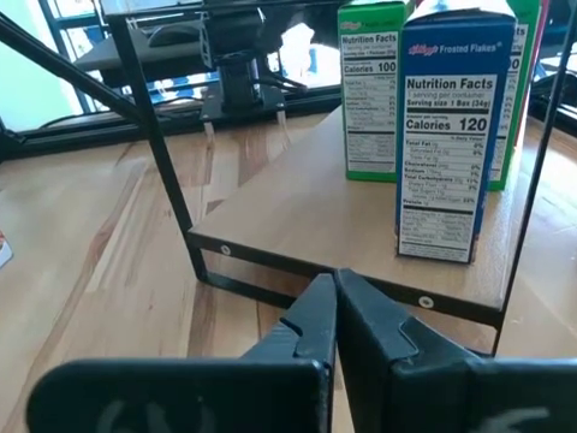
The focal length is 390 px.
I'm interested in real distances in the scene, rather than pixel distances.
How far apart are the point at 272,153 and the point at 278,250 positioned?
0.849 ft

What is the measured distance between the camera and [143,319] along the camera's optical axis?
0.27m

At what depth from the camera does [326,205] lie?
27.9cm

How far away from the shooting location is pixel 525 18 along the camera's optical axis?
209 mm

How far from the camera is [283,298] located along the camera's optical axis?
0.27 m

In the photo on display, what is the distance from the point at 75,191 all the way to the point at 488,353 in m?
0.45

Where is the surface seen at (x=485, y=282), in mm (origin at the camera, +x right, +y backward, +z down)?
(101, -197, 34)

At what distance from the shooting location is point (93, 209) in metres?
0.41

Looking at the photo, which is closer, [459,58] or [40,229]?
[459,58]

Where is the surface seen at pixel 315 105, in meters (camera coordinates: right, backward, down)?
(0.041, -0.585, -0.167)

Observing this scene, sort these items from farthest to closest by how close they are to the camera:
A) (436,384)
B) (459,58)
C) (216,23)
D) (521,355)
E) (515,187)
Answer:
(216,23), (515,187), (521,355), (459,58), (436,384)

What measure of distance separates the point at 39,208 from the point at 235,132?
25.9 centimetres

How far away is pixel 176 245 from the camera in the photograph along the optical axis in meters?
0.34

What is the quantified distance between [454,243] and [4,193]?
0.52 metres

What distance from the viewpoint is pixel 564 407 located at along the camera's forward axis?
0.116ft

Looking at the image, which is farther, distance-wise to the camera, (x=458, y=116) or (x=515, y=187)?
(x=515, y=187)

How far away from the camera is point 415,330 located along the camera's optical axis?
0.07 meters

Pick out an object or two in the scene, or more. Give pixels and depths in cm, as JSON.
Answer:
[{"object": "blue box", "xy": [448, 132], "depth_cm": 17.3}]
